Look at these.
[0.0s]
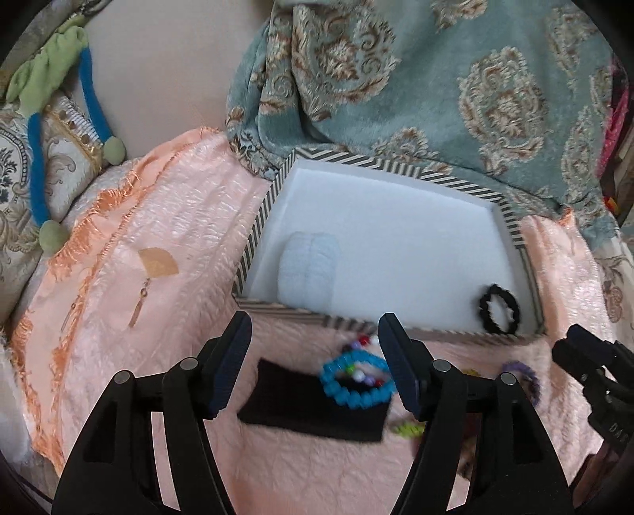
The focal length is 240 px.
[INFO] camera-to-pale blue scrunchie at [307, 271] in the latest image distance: 19.3 cm.
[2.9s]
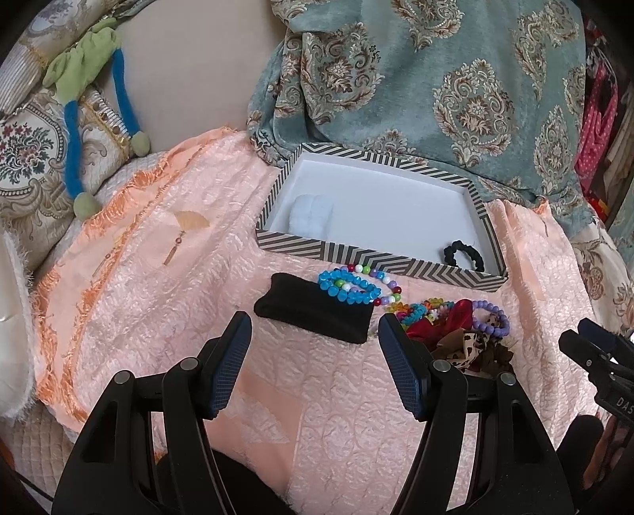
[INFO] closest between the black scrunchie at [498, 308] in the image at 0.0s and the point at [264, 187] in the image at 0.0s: The black scrunchie at [498, 308] in the image at 0.0s.
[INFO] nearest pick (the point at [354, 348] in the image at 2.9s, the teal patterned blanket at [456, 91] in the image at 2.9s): The point at [354, 348] in the image at 2.9s.
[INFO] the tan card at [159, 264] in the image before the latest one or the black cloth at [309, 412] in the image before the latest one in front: The black cloth.
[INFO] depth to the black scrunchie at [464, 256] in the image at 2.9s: 30.4 cm.
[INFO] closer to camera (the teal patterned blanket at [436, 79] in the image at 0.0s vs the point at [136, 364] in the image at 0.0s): The point at [136, 364] in the image at 0.0s.
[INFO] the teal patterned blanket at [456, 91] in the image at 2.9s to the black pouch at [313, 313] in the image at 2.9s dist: 50.4 cm.
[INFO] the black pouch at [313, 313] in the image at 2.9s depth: 21.2 cm.
